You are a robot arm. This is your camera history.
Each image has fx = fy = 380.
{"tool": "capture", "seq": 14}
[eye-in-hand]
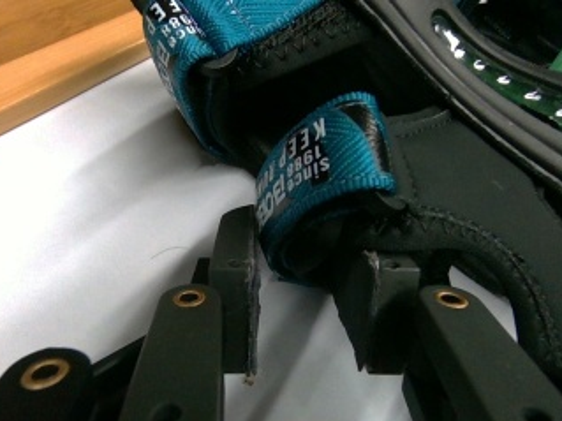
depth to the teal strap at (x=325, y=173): 6 cm
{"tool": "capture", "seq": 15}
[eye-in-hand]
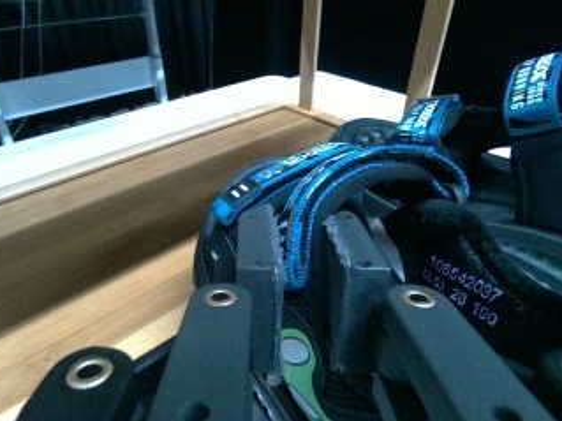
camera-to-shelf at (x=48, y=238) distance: 26 cm
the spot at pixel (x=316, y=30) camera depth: 41 cm
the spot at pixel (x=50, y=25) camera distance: 174 cm
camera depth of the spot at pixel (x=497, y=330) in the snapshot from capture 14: 6 cm
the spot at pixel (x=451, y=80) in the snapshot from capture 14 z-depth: 8 cm
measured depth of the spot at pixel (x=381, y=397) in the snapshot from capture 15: 7 cm
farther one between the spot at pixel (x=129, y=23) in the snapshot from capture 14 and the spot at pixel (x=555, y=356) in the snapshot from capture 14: The spot at pixel (x=129, y=23) in the snapshot from capture 14
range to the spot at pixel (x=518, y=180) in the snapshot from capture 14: 8 cm
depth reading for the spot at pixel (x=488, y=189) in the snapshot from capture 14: 7 cm
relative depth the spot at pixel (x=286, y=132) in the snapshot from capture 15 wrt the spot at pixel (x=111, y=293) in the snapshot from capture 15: 19 cm
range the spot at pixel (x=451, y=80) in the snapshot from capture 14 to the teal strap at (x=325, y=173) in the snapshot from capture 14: 4 cm
